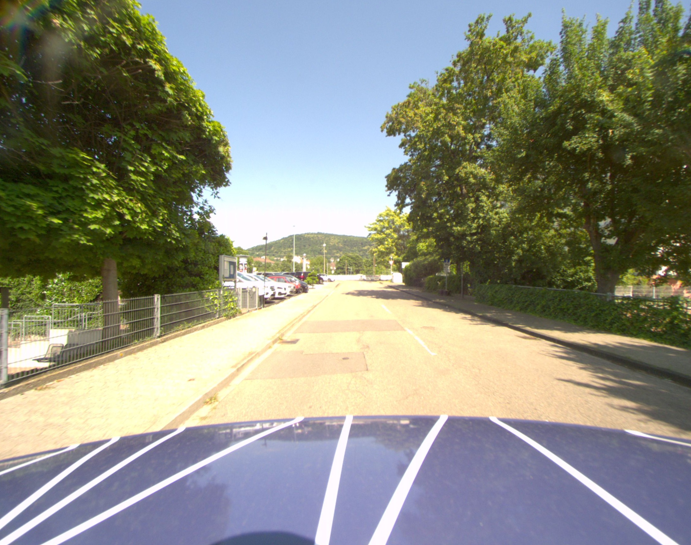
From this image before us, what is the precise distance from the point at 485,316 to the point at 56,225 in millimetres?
14938

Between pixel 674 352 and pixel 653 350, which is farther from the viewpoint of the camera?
pixel 653 350

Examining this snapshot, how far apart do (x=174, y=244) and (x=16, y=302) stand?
13.1m

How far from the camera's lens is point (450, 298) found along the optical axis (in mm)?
18861

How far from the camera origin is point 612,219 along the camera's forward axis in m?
8.58

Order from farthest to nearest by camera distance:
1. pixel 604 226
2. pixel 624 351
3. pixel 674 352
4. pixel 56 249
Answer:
pixel 604 226 > pixel 624 351 > pixel 674 352 > pixel 56 249

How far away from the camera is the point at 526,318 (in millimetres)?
10670

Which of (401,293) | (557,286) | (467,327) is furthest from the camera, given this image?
(401,293)

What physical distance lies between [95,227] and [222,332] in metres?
4.21

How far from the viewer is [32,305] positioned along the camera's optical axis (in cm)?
1306

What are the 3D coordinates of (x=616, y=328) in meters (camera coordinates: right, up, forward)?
(6.98, -1.44, 7.06)

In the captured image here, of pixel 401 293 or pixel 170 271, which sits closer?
pixel 170 271

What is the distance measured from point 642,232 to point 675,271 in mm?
4012

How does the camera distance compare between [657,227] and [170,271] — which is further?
[657,227]

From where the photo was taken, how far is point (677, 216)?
608 centimetres

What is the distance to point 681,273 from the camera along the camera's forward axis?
26.9 feet

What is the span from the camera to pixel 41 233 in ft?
11.4

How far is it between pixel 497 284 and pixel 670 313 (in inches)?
346

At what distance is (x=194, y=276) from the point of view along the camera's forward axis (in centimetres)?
809

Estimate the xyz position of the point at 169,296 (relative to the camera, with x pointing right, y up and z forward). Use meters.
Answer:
(-4.95, -0.69, 7.94)

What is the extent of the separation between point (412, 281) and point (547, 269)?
18644mm

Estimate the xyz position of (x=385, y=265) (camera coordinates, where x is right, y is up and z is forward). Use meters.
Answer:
(7.49, 1.32, 51.26)

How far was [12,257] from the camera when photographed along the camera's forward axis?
403 centimetres
